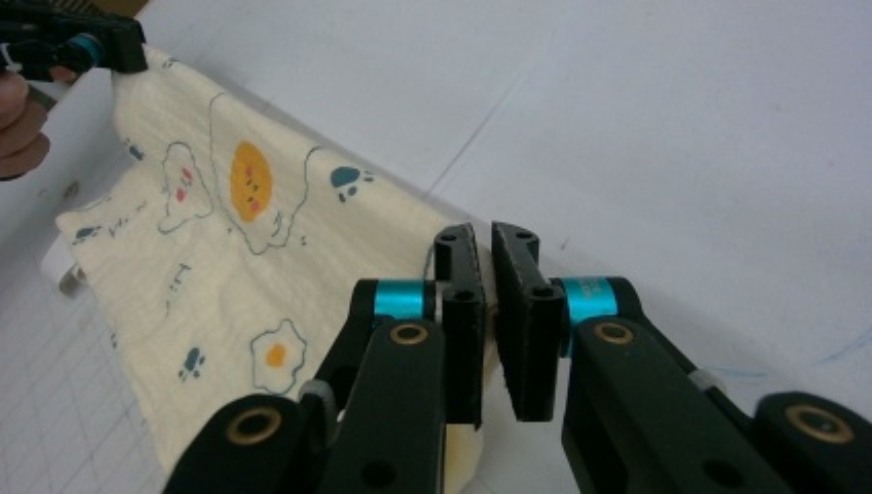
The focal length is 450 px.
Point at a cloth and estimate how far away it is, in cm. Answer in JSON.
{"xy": [231, 239], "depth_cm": 22.1}
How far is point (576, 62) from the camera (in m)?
0.17
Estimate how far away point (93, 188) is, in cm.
32.3
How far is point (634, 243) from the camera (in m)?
0.13
